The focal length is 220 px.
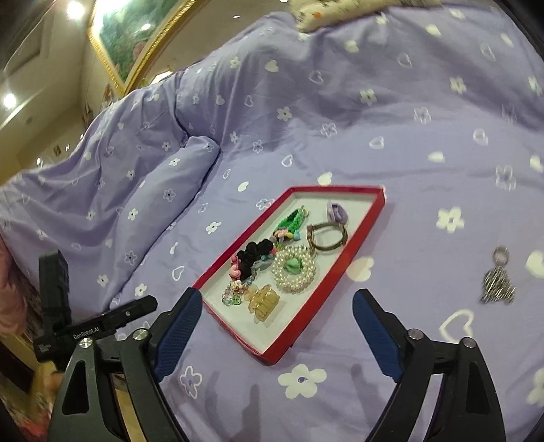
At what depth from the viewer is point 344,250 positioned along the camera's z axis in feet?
0.794

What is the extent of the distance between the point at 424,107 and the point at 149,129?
40.34 inches

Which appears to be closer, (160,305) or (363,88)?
(160,305)

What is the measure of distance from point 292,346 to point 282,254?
5.02 inches

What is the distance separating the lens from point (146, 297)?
0.187 meters

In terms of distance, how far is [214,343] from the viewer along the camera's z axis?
24.6 cm

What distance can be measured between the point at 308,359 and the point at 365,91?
55.5 cm

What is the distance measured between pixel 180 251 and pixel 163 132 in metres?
0.645

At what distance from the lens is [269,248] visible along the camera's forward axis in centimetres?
32.9

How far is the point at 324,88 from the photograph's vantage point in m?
0.468

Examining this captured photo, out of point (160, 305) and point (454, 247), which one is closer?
point (454, 247)

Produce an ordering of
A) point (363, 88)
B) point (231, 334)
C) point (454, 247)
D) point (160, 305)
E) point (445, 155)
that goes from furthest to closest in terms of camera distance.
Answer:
point (363, 88)
point (160, 305)
point (445, 155)
point (231, 334)
point (454, 247)

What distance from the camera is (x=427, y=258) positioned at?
0.198 meters

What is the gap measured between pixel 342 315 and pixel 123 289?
2.043 feet

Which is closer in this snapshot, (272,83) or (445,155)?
(445,155)

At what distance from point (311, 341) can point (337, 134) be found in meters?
0.468

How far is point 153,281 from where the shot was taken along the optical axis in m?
0.463

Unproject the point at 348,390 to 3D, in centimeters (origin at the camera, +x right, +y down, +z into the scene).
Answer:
(6.4, 14.2, 13.0)

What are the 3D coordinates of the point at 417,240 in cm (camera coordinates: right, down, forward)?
(18.2, 2.2, 22.4)

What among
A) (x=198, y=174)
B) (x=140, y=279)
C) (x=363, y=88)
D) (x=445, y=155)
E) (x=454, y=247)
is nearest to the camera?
(x=454, y=247)

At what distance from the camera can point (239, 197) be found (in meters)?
0.564

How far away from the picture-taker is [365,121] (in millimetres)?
450

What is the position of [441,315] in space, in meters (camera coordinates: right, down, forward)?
(0.161, 0.087, 0.142)
